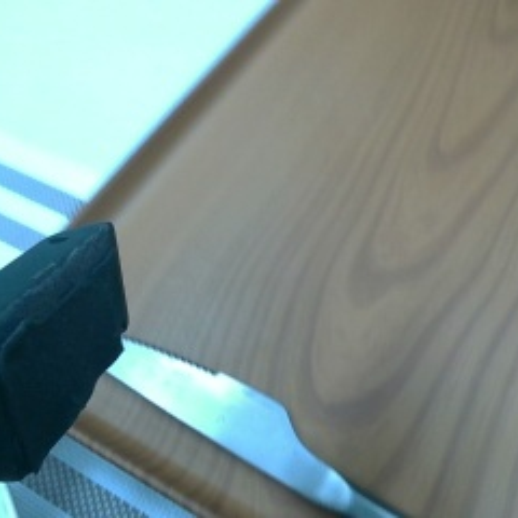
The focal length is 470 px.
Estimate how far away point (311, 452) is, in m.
0.16
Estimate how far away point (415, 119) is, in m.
0.24
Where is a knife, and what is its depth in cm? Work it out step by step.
Position in the image: (229, 413)
Edges: (241, 459), (276, 402)
Size in pixels = sqrt((276 - 241)^2 + (459 - 402)^2) = 67 px
True size ≈ 2.2 cm
Depth = focal length * true size / size in pixels = 470 * 2.2 / 67 = 15.4 cm
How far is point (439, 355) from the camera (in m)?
0.17
